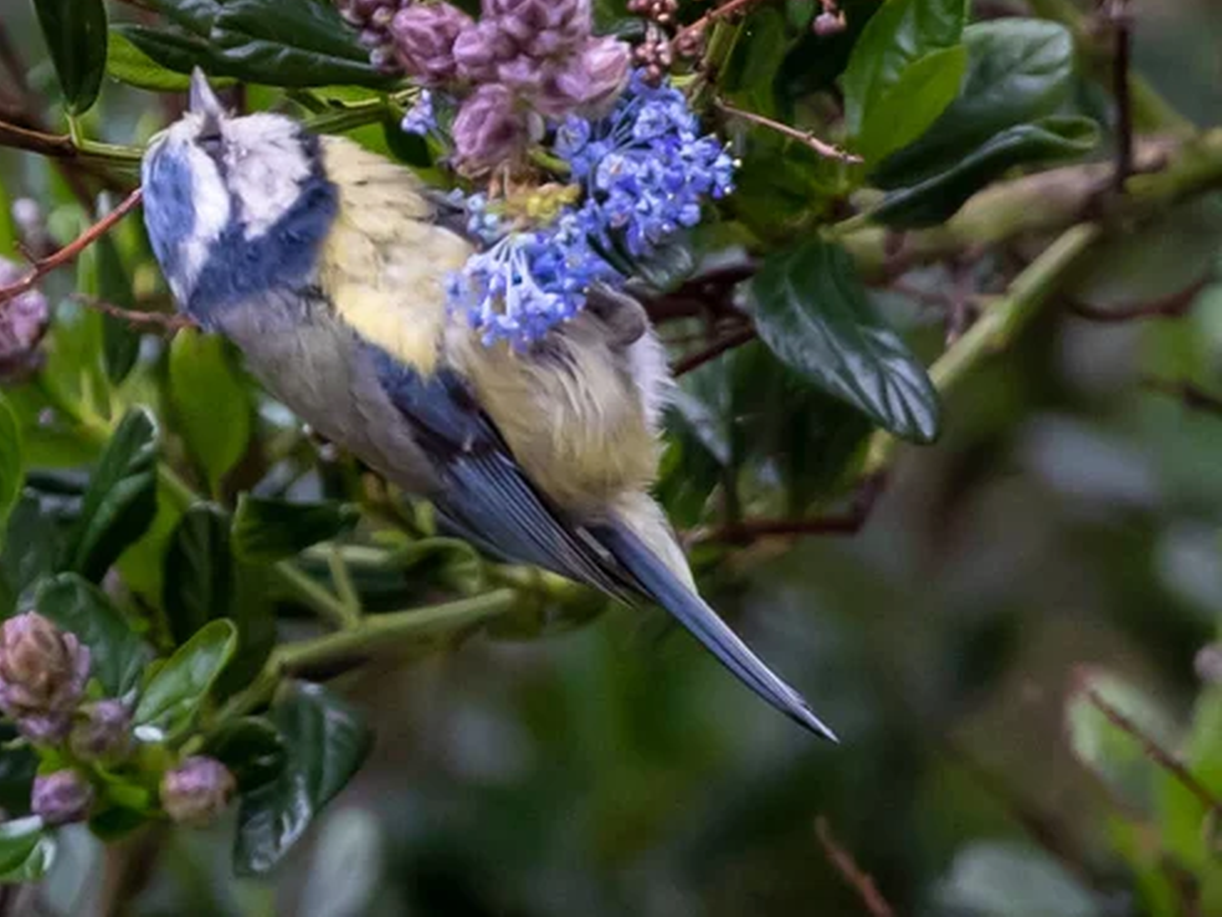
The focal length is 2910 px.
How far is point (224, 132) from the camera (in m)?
0.39
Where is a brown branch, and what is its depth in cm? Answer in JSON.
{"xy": [26, 282], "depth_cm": 33.9}
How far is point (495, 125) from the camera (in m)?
0.33
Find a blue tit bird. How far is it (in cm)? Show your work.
Position in the image: (420, 366)
Edges: (157, 137), (833, 734)
Size in the image = sqrt((833 - 157)^2 + (734 - 137)^2) = 902 px
Physical size ≈ 12.3 cm
Distance = focal length * physical size / size in the image = 2910 * 12.3 / 902 = 39.7 cm
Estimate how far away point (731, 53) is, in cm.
35.6
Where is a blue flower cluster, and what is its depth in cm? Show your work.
Position in the image: (607, 219)
Edges: (473, 326), (696, 118)
Size in the image = sqrt((696 - 473)^2 + (326 - 118)^2) = 305 px
Physical size ≈ 3.6 cm
Distance = focal length * physical size / size in the image = 2910 * 3.6 / 305 = 34.3 cm
